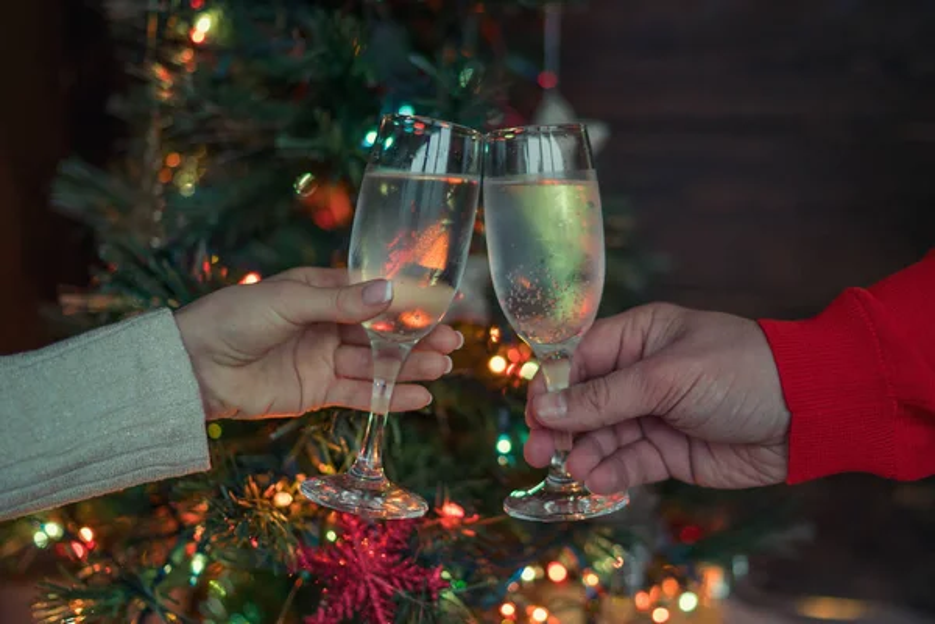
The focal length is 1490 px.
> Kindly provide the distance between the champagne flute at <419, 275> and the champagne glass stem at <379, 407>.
About 7.4 centimetres apart.
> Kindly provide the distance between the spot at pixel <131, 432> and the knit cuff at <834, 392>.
About 36.0 centimetres apart.
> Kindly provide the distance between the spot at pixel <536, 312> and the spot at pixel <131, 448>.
About 20.7 centimetres apart.
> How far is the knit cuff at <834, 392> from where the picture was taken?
Maybe 78.1 centimetres.
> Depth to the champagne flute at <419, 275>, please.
Roughly 71.5 centimetres.
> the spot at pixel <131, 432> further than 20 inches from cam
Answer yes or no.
yes
